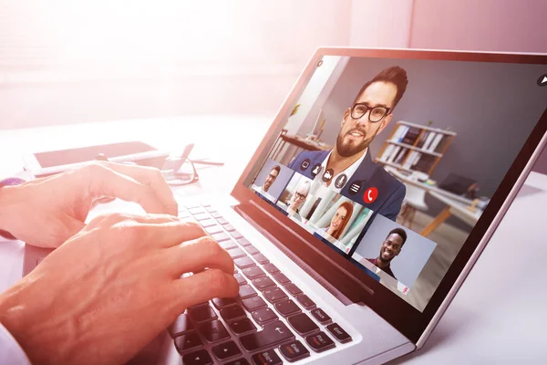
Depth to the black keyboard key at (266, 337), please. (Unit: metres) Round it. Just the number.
0.30

